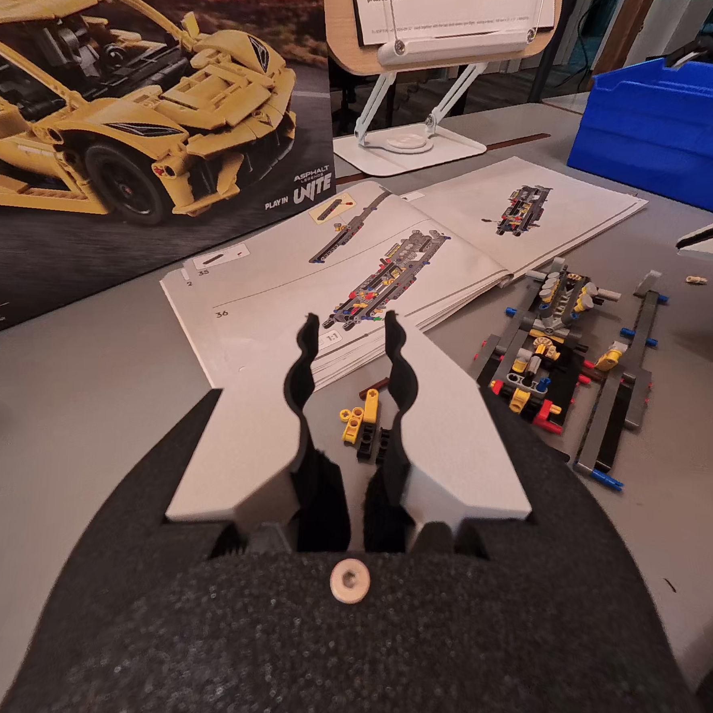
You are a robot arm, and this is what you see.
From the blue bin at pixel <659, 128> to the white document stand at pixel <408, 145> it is 30.9 cm.
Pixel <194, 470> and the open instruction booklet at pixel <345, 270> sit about 25.9 cm from each other.
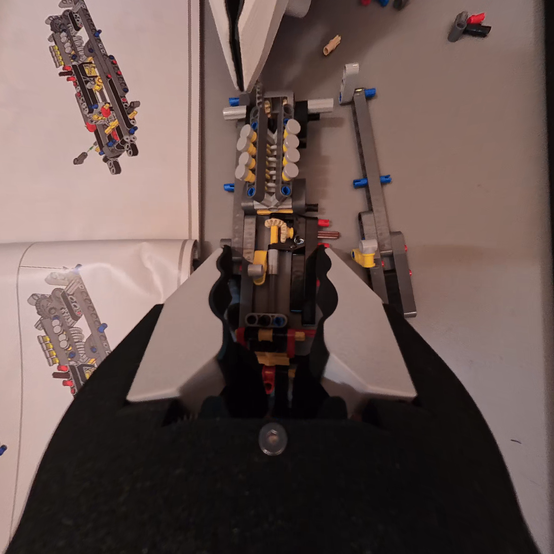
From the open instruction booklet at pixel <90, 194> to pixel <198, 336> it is 15.7 cm.
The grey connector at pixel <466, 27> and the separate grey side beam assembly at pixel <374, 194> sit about 14.0 cm from each other.
